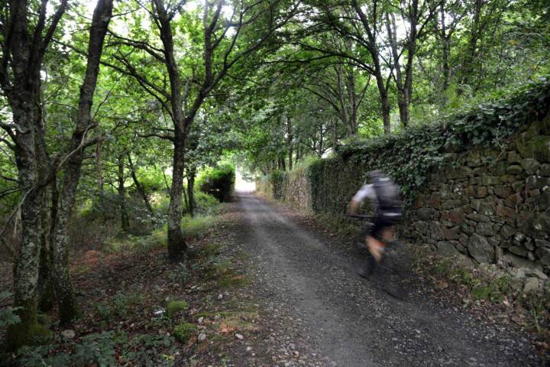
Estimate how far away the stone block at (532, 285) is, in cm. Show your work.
Opposite edges: (524, 284), (540, 284)
Physical span ≈ 23.3 cm
Span in pixels = 540 − 524 = 16 px
Focal length ≈ 290 px
Distance = focal length × physical span / span in pixels = 290 × 23.3 / 16 = 422.3 cm
